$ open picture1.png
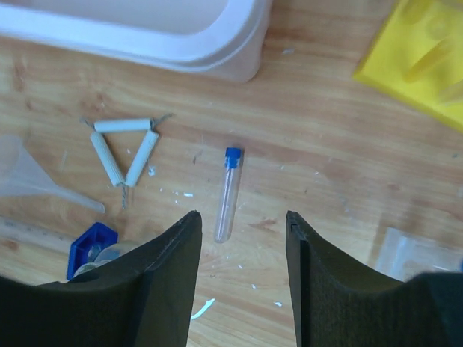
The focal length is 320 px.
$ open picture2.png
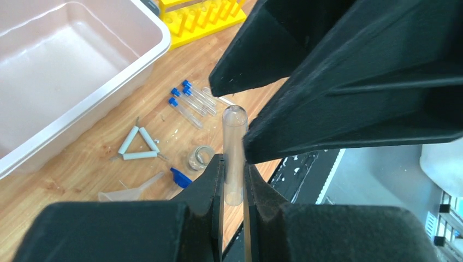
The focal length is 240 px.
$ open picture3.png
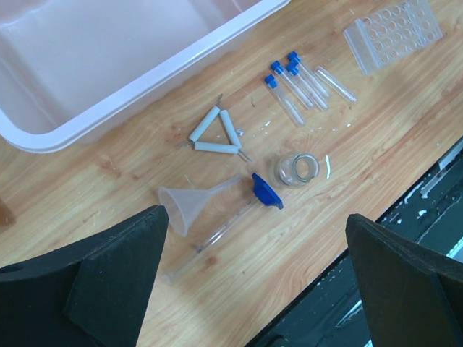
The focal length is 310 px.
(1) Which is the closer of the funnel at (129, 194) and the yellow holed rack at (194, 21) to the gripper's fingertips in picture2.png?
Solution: funnel
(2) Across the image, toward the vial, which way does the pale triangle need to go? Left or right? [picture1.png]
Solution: right
